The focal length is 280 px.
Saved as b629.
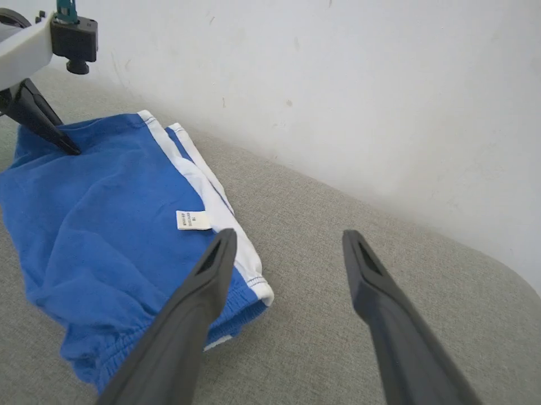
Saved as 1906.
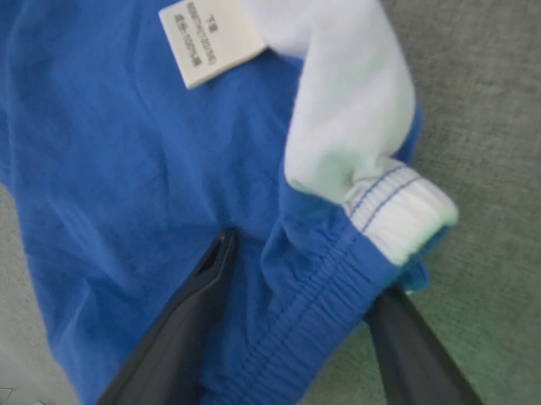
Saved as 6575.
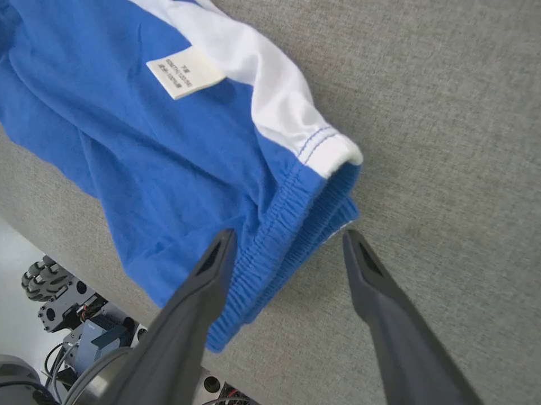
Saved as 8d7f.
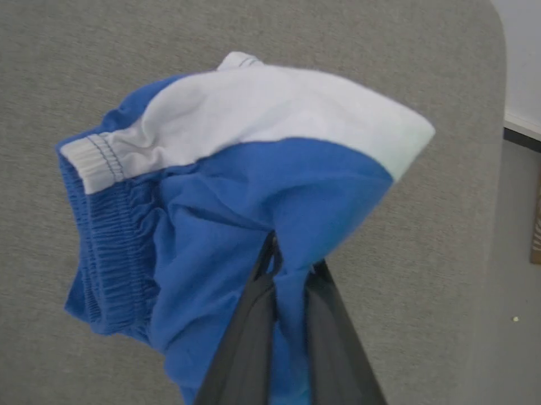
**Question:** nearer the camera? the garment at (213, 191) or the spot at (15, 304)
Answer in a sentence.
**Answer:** Of the garment at (213, 191) and the spot at (15, 304), nearest the camera position is the garment at (213, 191).

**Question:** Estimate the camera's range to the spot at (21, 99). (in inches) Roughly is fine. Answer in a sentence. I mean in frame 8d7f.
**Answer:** From the look of it, the spot at (21, 99) is 7 in from the camera.

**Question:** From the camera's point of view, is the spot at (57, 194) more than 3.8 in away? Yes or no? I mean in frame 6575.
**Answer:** yes

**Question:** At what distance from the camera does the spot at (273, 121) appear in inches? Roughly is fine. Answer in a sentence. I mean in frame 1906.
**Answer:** The picture puts the spot at (273, 121) at a depth of 3 in.

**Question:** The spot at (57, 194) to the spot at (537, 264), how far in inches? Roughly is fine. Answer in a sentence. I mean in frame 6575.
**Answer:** The actual distance between the spot at (57, 194) and the spot at (537, 264) is close to 13 in.

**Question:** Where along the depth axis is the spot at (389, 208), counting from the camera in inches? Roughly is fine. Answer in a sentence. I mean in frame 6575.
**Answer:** The estimated depth of the spot at (389, 208) from the camera is 5 in.

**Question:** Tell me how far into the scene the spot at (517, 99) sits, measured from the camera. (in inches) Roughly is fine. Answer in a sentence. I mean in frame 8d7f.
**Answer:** Looking through the camera, the spot at (517, 99) is about 20 in away.

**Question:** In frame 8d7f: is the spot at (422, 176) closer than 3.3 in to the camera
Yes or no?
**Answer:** no

